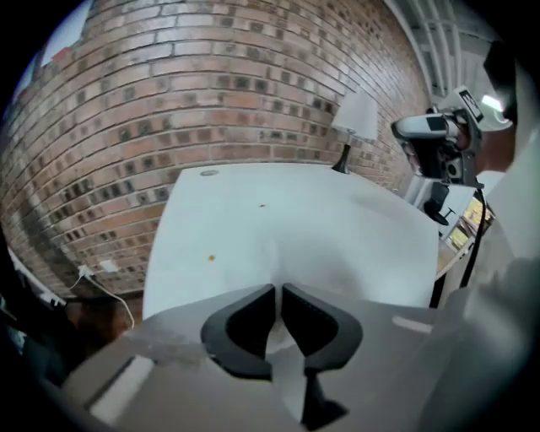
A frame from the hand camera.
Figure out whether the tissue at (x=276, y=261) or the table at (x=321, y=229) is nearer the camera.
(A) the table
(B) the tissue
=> (B)
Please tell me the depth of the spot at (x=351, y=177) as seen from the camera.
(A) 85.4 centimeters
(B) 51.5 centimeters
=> (B)
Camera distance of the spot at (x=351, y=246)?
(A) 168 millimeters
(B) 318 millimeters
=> (A)
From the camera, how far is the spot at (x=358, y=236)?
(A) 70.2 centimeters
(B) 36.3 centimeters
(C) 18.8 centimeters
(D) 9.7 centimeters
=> (C)
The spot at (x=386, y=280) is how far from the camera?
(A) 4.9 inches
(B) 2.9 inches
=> (A)
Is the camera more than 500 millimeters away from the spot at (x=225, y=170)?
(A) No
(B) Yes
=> (A)
